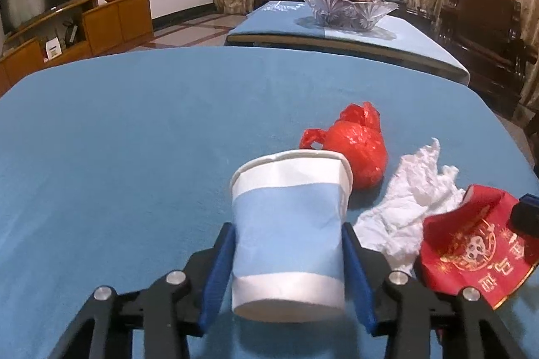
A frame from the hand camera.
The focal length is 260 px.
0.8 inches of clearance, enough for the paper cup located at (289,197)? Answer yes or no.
No
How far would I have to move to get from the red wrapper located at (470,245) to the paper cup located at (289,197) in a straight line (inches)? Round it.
5 inches
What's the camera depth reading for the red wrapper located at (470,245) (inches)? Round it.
5 inches
